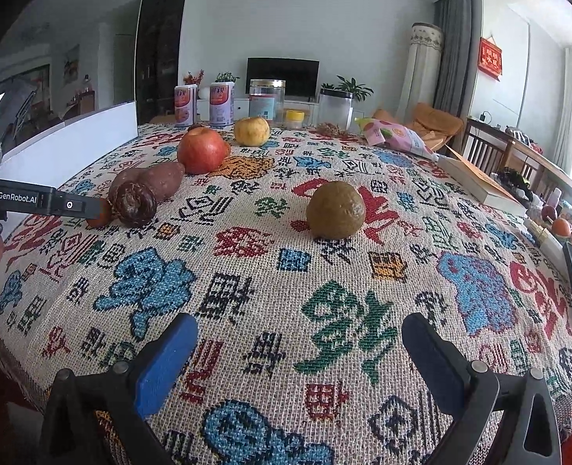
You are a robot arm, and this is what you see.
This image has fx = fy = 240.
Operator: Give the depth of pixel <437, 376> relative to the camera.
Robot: 0.063 metres.
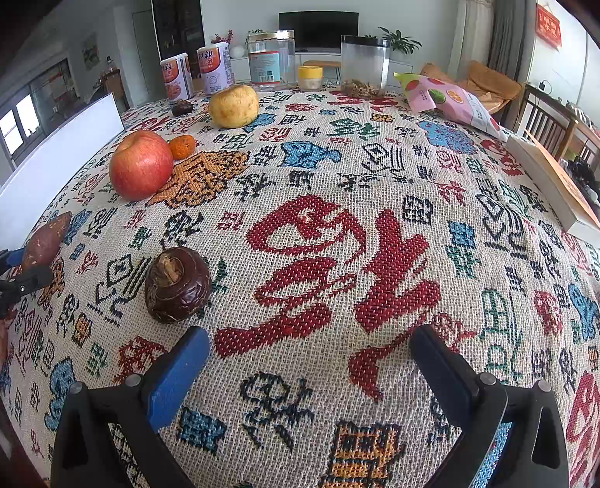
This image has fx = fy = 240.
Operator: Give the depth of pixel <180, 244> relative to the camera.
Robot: 0.151 metres.
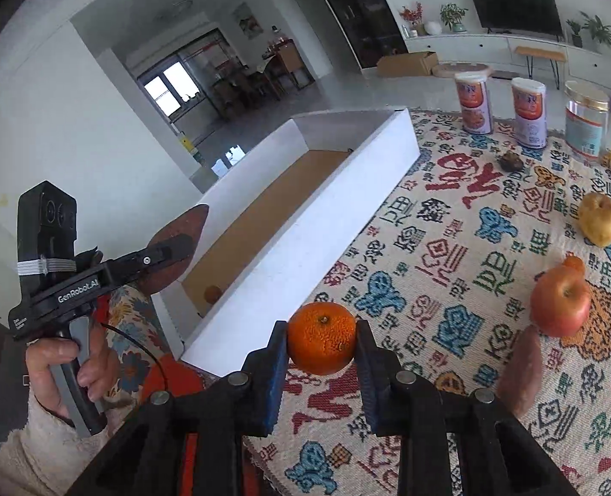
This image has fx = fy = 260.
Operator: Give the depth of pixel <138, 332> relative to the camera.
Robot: 0.752 metres.
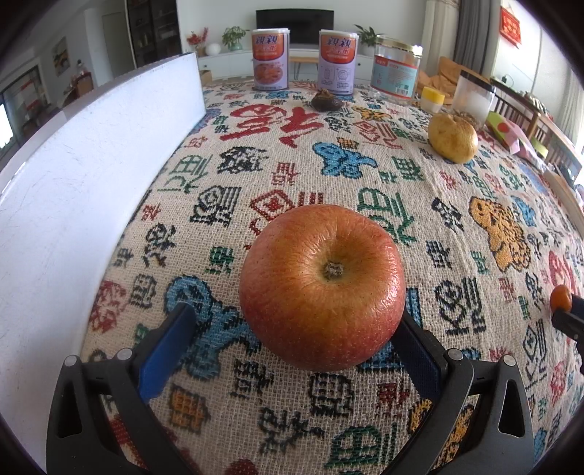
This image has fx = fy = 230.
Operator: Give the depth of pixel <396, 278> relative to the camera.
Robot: 0.075 metres.
